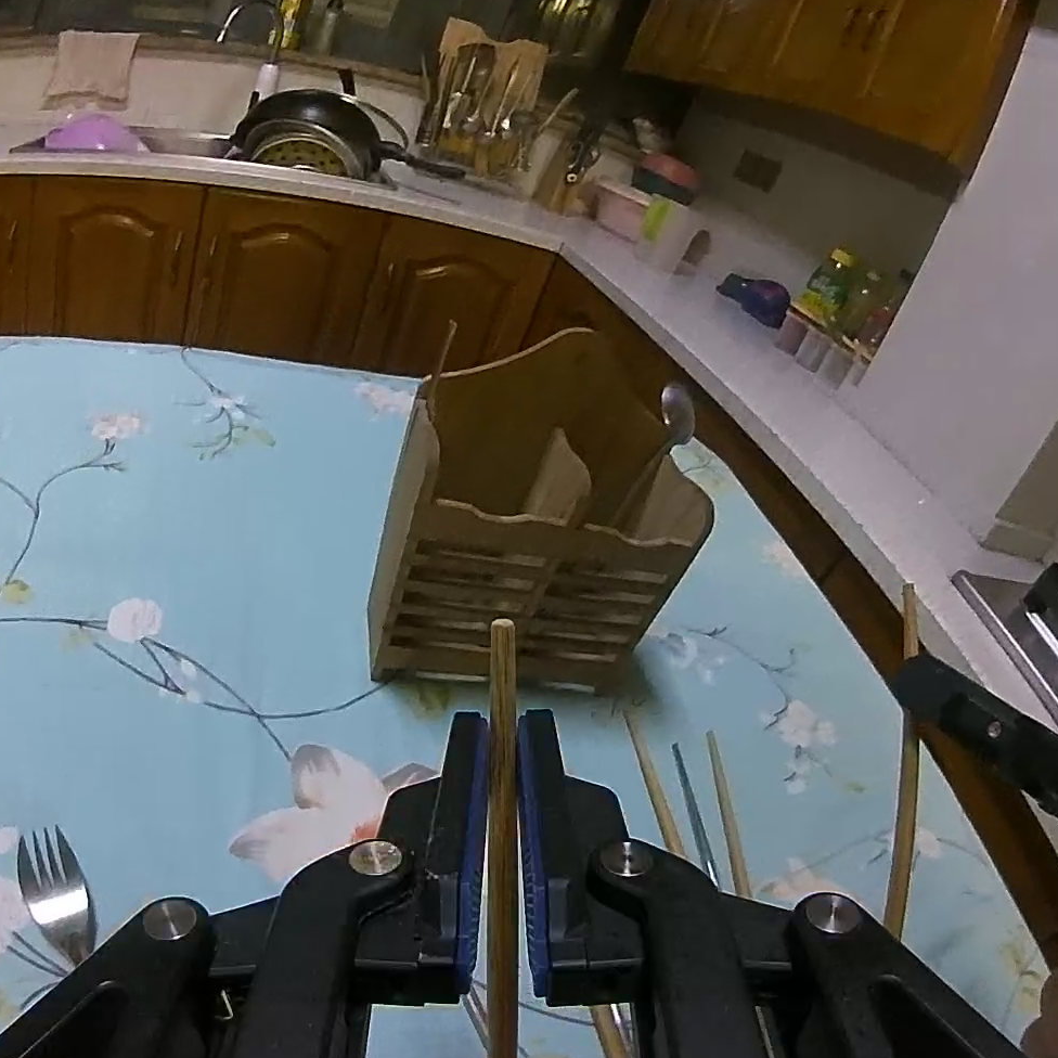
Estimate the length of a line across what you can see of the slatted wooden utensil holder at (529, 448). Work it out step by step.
True span ≈ 18.5 cm
Opposite edges: (534, 681), (553, 337)
Span in the image = √((553 − 534)² + (681 − 337)²) = 345 px
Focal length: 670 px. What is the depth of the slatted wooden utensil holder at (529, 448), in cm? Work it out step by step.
Distance = focal length × true span ÷ span in the image = 670 × 18.5 ÷ 345 = 35.9 cm
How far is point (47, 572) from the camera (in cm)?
31.7
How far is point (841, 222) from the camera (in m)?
1.22
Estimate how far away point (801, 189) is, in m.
1.32
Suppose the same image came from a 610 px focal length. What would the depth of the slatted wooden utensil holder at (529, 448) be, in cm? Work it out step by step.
Distance = focal length × true span ÷ span in the image = 610 × 18.5 ÷ 345 = 32.7 cm
